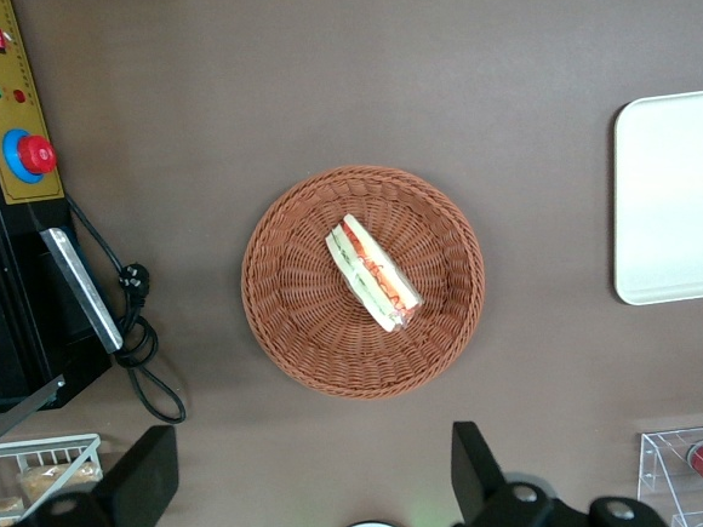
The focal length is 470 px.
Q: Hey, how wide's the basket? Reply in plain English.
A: The true width of the basket is 29 centimetres.
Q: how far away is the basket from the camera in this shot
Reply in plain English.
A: The camera sees the basket at a depth of 63 centimetres.
